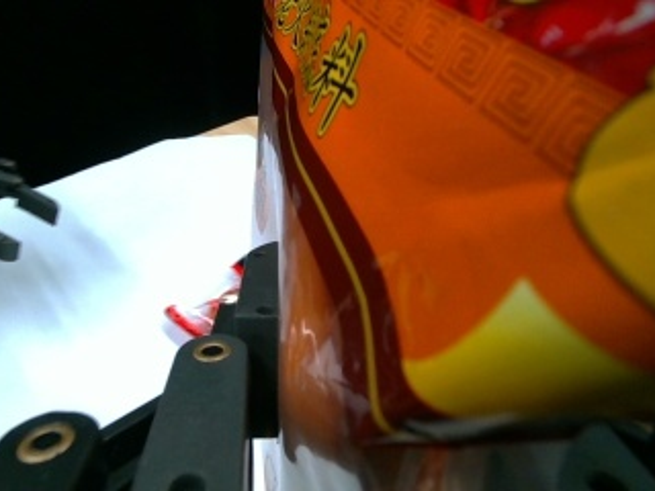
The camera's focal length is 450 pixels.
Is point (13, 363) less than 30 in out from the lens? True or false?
true
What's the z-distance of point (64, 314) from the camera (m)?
about 0.410 m
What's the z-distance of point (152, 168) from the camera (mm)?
about 607 mm
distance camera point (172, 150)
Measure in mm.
about 648 mm
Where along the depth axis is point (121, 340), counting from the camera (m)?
about 0.392 m
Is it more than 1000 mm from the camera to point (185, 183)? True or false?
false
